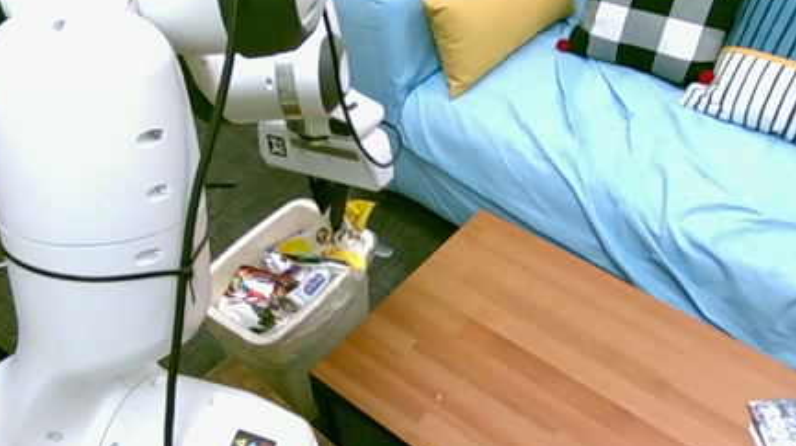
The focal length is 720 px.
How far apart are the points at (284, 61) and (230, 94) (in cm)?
6.9
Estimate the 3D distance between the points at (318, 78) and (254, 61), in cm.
7.3
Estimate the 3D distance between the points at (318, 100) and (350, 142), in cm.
12.1
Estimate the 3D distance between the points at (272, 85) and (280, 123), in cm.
18.9
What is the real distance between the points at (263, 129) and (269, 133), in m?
0.010
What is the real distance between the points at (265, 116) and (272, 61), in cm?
6.5
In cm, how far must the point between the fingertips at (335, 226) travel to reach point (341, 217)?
2.2
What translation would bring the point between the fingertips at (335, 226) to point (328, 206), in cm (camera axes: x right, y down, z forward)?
-0.7, -2.8, -2.8
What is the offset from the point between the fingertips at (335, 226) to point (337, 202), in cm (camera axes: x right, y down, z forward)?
0.8, -3.2, -4.4
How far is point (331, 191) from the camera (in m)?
1.011
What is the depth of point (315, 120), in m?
0.911
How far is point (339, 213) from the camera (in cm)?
103.9
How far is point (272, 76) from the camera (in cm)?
78.8
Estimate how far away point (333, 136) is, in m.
0.926
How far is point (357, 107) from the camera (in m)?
0.923
